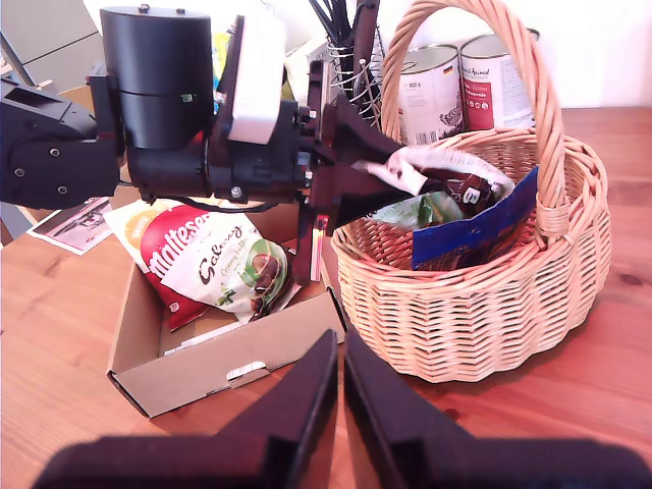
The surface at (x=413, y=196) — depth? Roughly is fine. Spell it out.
Twelve inches.
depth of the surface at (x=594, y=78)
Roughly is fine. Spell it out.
Twenty-five inches.
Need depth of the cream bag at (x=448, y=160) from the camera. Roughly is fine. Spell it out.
Twelve inches.
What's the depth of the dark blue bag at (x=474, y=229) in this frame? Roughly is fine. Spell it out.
Twelve inches.
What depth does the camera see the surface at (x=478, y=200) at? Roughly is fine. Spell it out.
Thirteen inches.
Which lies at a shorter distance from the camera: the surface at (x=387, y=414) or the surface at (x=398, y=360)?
The surface at (x=387, y=414).
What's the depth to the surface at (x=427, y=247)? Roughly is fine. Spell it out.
Twelve inches.
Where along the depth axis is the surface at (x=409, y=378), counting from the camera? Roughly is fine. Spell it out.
Fifteen inches.
